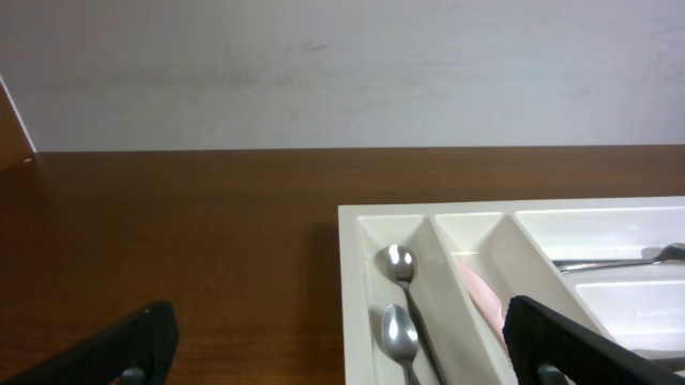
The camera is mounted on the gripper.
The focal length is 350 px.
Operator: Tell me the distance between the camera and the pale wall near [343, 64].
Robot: 554 mm
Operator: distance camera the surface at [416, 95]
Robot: 577 mm
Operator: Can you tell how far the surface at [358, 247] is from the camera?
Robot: 309 mm
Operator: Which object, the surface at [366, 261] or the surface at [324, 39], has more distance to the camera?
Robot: The surface at [324, 39]
